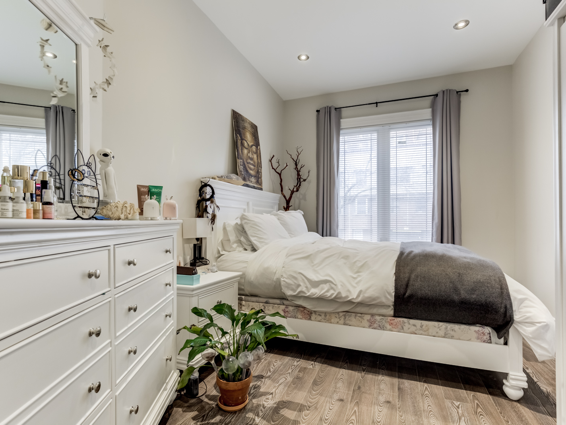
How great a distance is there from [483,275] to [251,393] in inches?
58.5

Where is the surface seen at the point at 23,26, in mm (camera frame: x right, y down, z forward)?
(-974, -699, 1135)

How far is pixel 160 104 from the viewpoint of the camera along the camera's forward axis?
6.81 feet

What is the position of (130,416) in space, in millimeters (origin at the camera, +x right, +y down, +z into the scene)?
(-560, 748, 1109)

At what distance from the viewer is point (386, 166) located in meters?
4.19

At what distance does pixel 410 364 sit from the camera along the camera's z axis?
2.04 m

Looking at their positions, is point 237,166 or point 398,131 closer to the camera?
point 237,166

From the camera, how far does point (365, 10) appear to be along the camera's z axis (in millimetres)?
2622

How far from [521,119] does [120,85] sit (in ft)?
12.8

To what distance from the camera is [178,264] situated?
2179mm

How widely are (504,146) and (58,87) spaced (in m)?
4.29

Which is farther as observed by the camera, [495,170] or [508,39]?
[495,170]

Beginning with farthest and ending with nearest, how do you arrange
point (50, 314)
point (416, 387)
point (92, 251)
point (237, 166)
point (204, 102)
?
point (237, 166) > point (204, 102) > point (416, 387) > point (92, 251) > point (50, 314)

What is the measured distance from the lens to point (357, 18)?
8.97 ft

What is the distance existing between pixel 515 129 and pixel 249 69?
3.17 metres

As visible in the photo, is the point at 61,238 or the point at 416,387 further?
the point at 416,387

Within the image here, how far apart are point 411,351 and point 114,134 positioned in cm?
216

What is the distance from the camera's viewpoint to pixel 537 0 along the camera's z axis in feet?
8.10

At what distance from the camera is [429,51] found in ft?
10.8

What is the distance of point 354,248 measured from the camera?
7.43 feet

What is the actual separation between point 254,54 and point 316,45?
0.70 metres

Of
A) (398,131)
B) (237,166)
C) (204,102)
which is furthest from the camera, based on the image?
(398,131)

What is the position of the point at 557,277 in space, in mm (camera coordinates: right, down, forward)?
(811, 193, 885)
